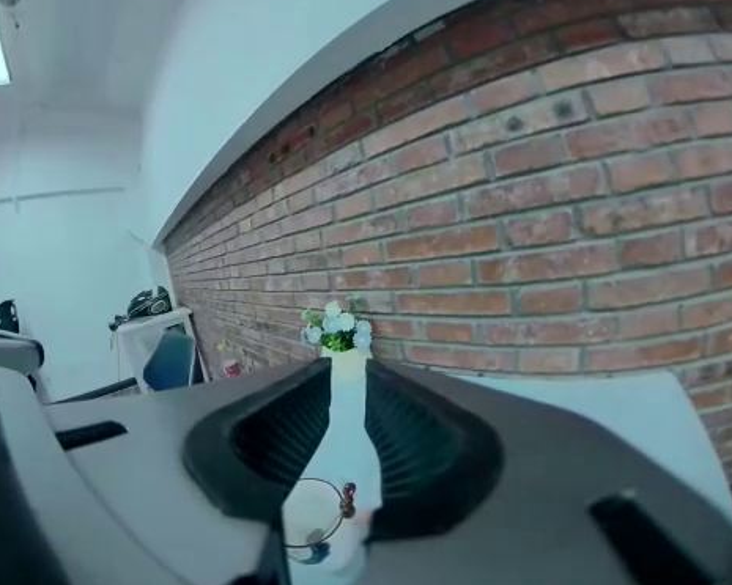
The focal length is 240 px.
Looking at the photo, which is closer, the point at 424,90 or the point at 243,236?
the point at 424,90

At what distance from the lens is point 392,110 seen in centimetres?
38.9

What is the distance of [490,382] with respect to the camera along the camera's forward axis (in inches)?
17.47

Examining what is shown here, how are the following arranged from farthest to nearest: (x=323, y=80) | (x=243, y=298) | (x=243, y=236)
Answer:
(x=243, y=298) > (x=243, y=236) > (x=323, y=80)

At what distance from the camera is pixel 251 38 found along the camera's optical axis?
35.6cm

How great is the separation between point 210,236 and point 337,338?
3.349ft

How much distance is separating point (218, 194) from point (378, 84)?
35.28 inches

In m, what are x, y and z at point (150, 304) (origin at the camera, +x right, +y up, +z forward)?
(-1.781, -0.177, 1.564)

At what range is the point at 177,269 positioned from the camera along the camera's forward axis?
176.4 centimetres

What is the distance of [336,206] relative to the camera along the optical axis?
1.784ft

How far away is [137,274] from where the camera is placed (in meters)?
1.914

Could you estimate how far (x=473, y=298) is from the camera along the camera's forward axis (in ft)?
1.400

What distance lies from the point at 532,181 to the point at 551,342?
271mm

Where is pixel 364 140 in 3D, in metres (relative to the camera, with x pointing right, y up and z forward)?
(0.001, 0.325, 0.445)

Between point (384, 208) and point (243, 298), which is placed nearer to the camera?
point (384, 208)

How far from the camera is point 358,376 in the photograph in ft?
1.760

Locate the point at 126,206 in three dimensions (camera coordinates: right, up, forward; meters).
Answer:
(-2.571, 0.804, 1.723)

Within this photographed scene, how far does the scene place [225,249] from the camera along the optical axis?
0.981 metres

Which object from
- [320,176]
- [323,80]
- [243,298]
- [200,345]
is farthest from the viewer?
[200,345]

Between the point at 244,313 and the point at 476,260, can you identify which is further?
the point at 244,313

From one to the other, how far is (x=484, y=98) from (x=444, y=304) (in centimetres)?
38.1

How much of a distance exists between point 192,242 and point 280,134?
1.130 metres

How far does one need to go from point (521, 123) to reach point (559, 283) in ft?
0.864
